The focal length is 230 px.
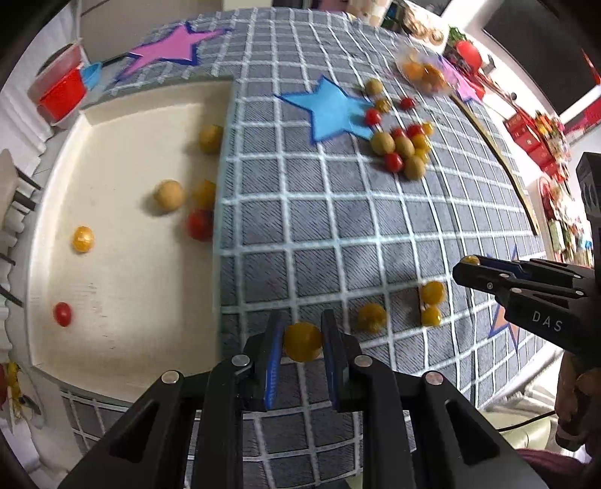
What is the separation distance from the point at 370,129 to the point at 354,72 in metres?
0.127

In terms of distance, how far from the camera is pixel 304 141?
0.205 meters

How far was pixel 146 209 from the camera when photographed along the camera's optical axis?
0.526 feet

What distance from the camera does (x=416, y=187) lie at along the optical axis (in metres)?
0.220

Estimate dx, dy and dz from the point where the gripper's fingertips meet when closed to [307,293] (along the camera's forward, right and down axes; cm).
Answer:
(4.3, 0.4, -0.7)

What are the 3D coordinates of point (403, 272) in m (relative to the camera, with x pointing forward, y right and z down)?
(0.192, 0.089, 0.015)

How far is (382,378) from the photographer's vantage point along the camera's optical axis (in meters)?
0.063

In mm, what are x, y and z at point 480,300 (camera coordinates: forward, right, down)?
(205, 204, 51)

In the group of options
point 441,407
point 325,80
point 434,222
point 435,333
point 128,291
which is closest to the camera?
point 441,407

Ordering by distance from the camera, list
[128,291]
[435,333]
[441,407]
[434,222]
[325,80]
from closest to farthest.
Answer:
[441,407] < [128,291] < [435,333] < [434,222] < [325,80]

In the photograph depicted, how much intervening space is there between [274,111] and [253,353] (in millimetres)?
229

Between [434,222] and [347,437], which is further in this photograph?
[434,222]

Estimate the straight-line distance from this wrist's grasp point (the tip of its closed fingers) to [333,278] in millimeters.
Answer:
57

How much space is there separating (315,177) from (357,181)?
4.1 centimetres

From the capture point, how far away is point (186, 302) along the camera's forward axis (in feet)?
0.503

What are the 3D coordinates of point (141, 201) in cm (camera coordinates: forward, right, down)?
(16.0, -13.9, -4.7)

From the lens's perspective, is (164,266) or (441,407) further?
(164,266)

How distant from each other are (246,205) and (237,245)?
3.3cm

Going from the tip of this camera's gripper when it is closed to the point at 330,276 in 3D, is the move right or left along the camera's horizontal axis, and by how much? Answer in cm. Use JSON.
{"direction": "right", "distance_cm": 2.2}

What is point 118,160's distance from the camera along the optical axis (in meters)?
0.163

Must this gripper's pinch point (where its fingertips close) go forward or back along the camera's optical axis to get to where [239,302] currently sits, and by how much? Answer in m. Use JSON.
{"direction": "forward", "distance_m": 0.032}

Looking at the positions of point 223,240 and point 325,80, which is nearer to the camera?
point 223,240

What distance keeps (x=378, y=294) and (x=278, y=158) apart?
0.484ft

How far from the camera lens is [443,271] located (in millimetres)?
203

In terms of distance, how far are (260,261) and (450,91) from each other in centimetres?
40.0

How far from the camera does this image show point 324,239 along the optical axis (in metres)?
0.187

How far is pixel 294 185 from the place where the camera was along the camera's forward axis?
0.628 feet
